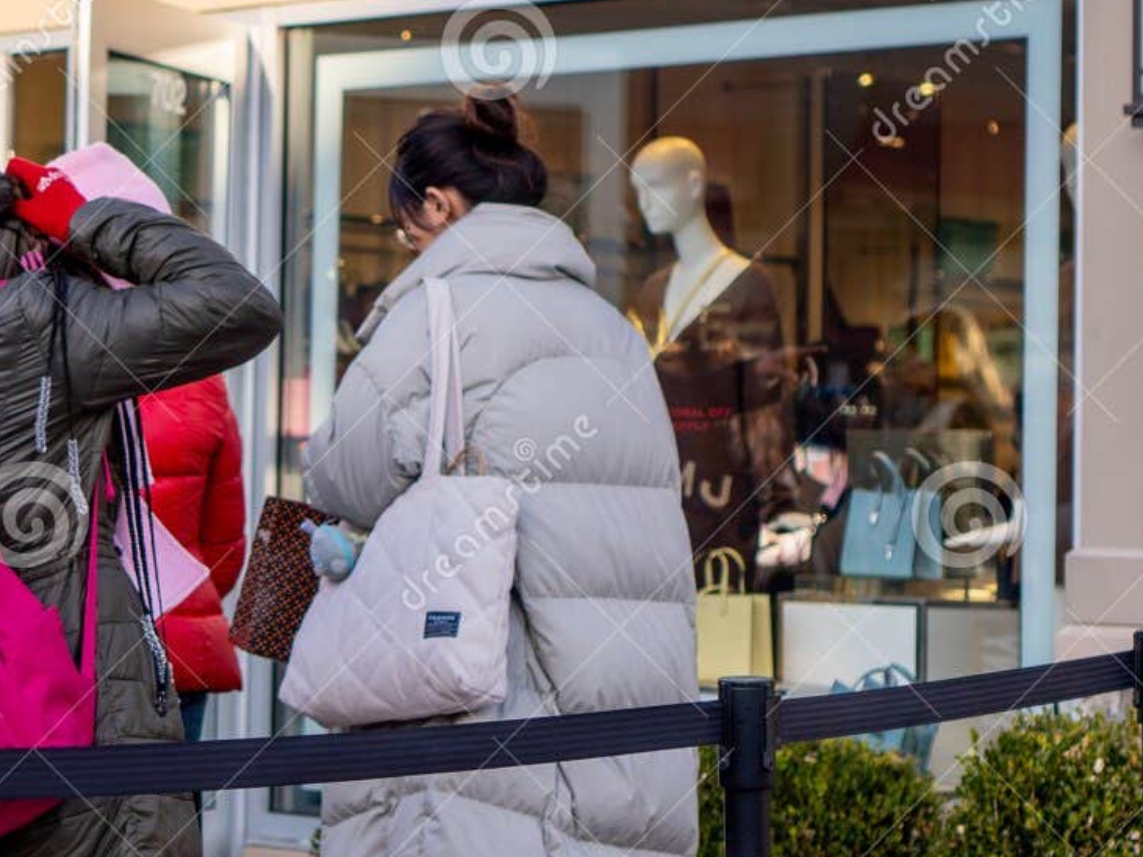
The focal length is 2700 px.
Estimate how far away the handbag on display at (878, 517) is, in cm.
714.8
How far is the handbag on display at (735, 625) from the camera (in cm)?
740.6
